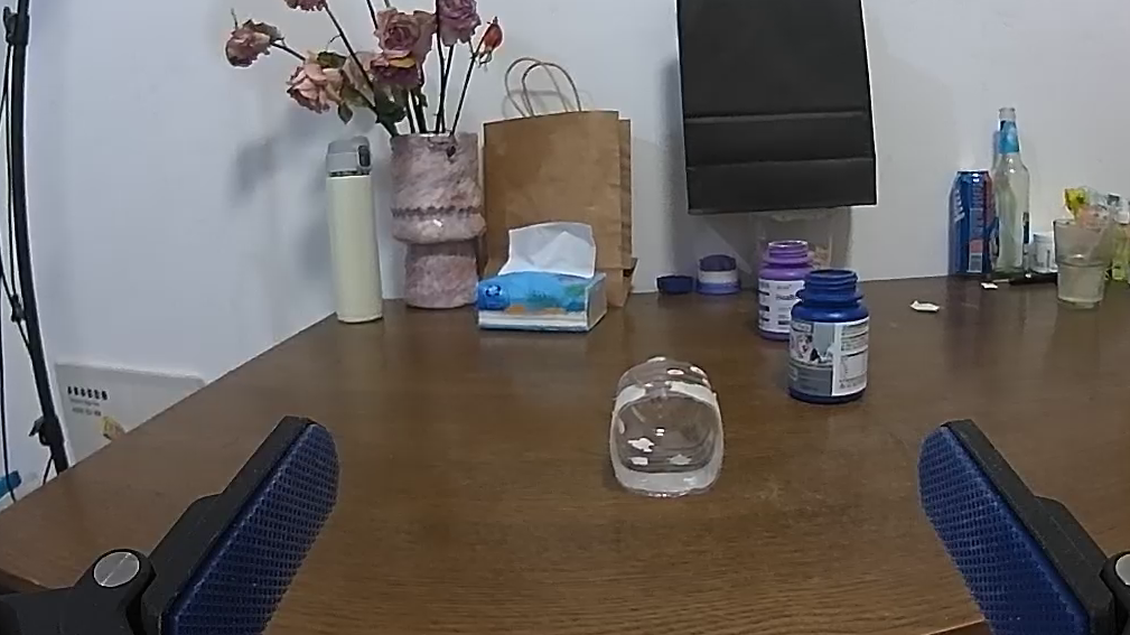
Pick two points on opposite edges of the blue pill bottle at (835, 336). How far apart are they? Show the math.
Physical size ≈ 6.1 cm
Edge pixels: (790, 334), (868, 338)
Apparent size = √((868 − 790)² + (338 − 334)²) = 78 px
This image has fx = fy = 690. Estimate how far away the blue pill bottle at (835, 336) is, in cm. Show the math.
Depth = focal length × physical size / apparent size = 690 × 6.1 / 78 = 54.0 cm
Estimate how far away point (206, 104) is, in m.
1.01
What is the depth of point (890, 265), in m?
1.04
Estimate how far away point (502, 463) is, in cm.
42.7
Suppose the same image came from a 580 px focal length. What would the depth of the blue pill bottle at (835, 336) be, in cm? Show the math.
Depth = focal length × physical size / apparent size = 580 × 6.1 / 78 = 45.4 cm
